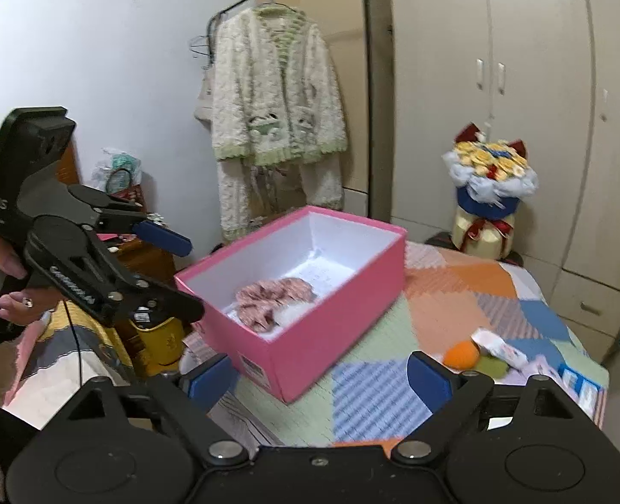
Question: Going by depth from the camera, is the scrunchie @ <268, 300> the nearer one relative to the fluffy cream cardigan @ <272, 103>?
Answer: Yes

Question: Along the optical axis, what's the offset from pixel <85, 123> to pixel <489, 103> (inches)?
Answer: -11.7in

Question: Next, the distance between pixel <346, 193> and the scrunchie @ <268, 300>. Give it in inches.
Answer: 44.7in

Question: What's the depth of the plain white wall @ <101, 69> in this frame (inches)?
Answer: 42.9in

